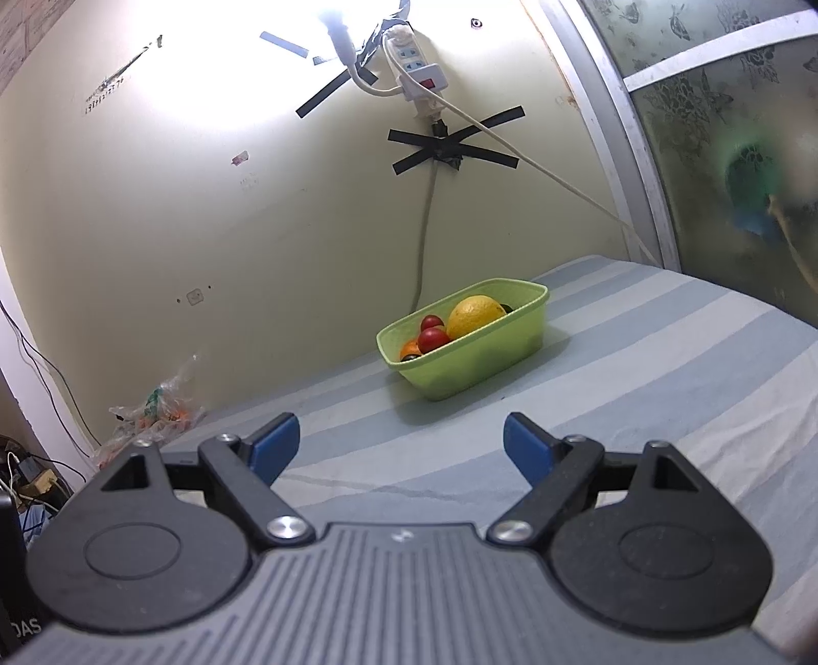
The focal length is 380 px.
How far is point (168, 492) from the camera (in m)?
0.061
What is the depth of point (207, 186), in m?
0.571
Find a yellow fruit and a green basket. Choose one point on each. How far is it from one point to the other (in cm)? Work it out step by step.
Yellow fruit: pixel (473, 312), depth ~ 34.7 cm
Green basket: pixel (453, 368), depth ~ 33.8 cm
Difference across the image ~ 5.4 cm
Depth difference = 34.7 - 33.8 = 0.9 cm
Distance = sqrt(difference across the image**2 + depth difference**2) = sqrt(5.4**2 + 0.9**2) = 5.5 cm
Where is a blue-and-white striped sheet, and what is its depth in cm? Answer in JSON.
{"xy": [645, 354], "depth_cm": 26.3}
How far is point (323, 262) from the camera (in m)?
0.608
